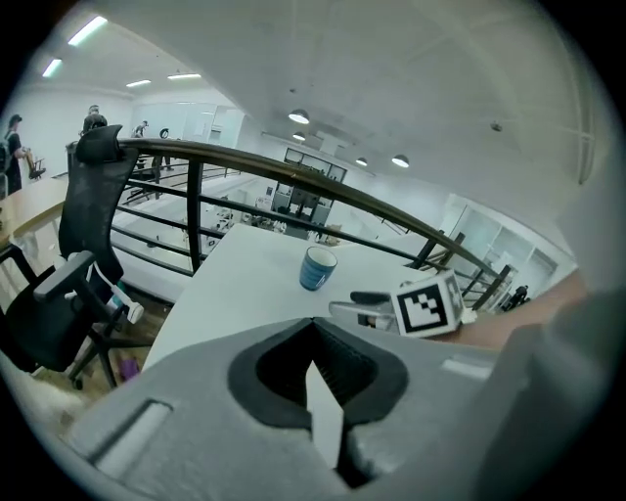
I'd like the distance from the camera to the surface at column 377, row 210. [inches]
26.3 in.
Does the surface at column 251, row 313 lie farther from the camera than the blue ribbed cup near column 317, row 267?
Nope.
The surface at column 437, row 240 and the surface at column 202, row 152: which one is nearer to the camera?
The surface at column 202, row 152.
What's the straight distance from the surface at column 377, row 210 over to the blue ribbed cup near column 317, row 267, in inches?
20.0 in.
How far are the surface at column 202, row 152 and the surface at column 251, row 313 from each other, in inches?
25.6 in.
